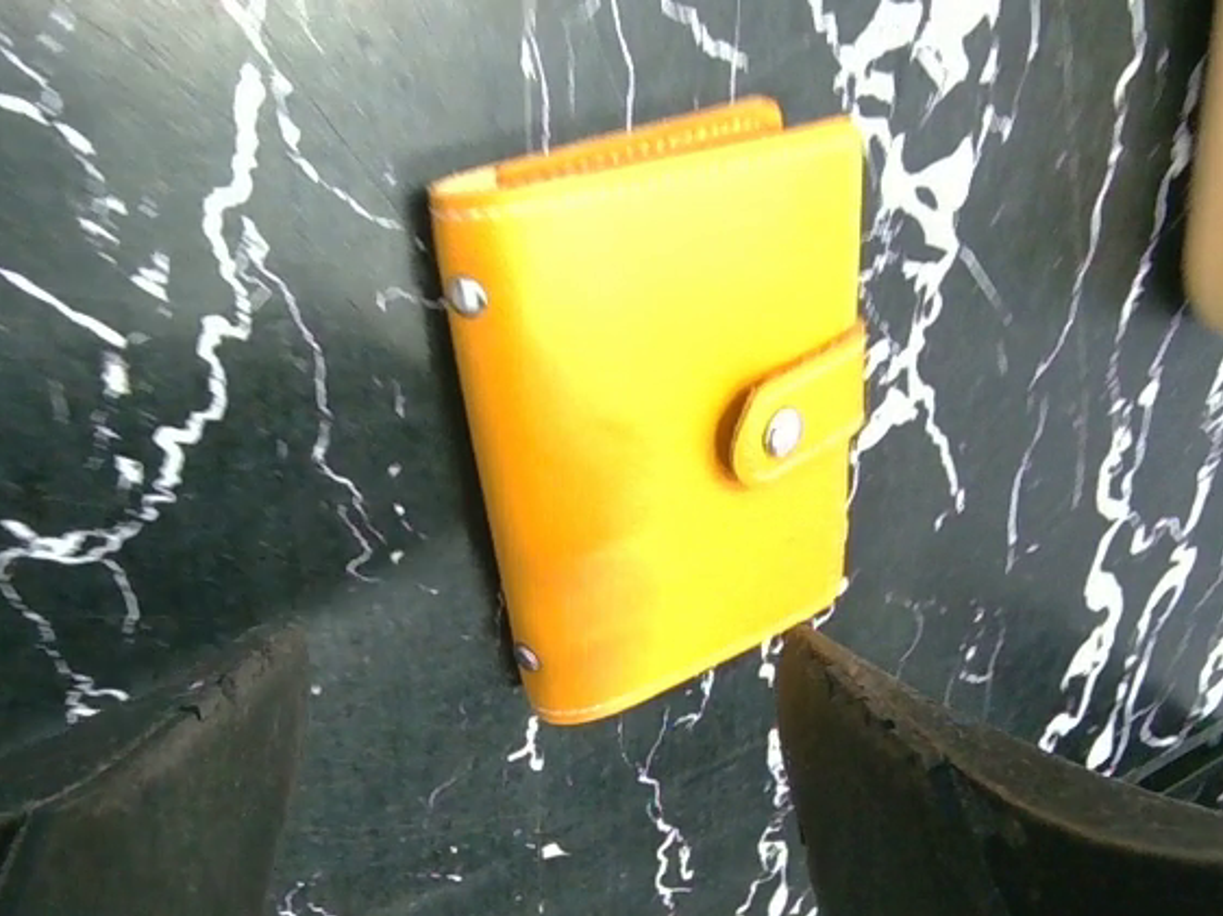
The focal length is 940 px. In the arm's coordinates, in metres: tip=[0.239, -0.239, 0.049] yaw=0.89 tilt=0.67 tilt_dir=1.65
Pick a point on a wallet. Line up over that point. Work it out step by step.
Wallet: at (643, 249)
Spot straight below the gripper: (445, 555)
Offset right in the image ≈ 0.027 m
Offset up in the image ≈ 0.057 m
Image right, in the arm's axes = (cos(yaw), sin(yaw)) = (cos(0.89), sin(0.89)) = (0.629, 0.777)
Image up, in the arm's axes = (-sin(yaw), cos(yaw)) = (-0.777, 0.629)
Move = offset right × image right + offset up × image up = 0.027 × (0.629, 0.777) + 0.057 × (-0.777, 0.629) = (-0.027, 0.057) m
Target = tip + move = (0.239, -0.239) + (-0.027, 0.057) = (0.212, -0.182) m
Distance to move = √((-0.027)² + 0.057²) = 0.063 m
Lined up before moving (within 0.02 m)? 0.063 ≥ 0.02, so no
